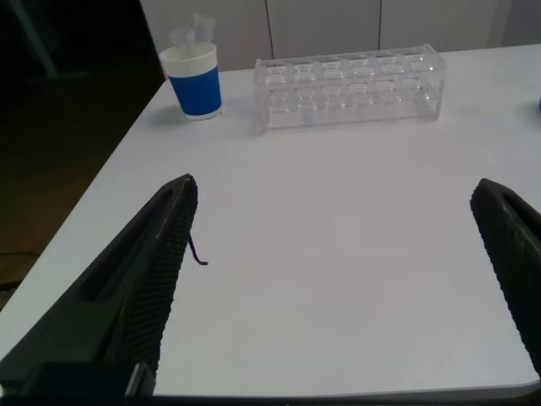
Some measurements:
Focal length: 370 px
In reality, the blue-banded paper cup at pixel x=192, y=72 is 65 millimeters wide.
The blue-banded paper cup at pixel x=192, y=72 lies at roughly 486 millimeters from the camera.
